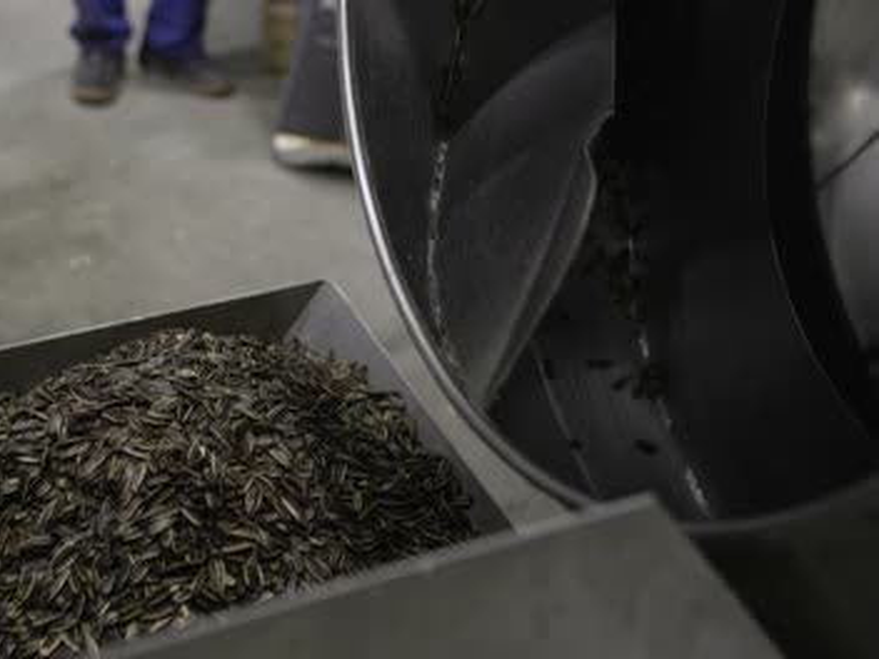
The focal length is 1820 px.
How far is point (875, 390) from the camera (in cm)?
259.1
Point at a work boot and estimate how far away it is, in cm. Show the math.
Pixel: (186, 73)
Edge pixels: (141, 58), (233, 88)
Span in the image = sqrt((233 - 141)^2 + (88 - 58)^2) = 97 px
True span: about 25.4 cm
Distance = focal length * true span / span in the image = 1820 * 25.4 / 97 = 476.6 cm
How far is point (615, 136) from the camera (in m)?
2.875
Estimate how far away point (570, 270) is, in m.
2.846
